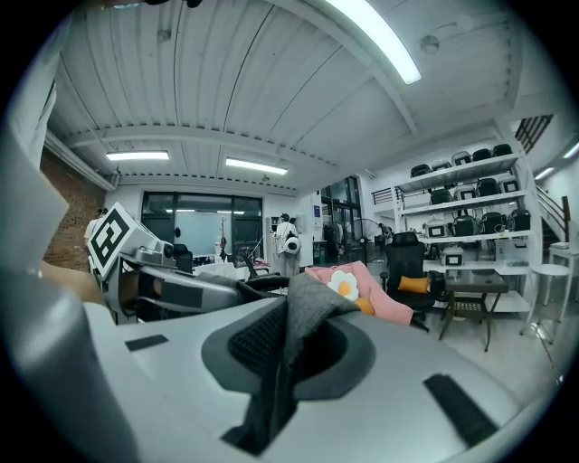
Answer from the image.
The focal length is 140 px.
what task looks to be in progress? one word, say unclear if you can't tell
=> Unclear
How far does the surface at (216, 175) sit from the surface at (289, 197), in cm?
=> 244
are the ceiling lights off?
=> No, the ceiling lights are on.
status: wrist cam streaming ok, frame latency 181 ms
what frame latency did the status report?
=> 181 ms
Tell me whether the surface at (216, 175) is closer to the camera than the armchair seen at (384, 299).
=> no
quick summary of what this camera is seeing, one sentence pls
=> Fisheye view of a white-ceilinged workshop or lab, with a grey cloth and black parts on a pale surface up close, and chairs, a small table and loaded shelves behind.
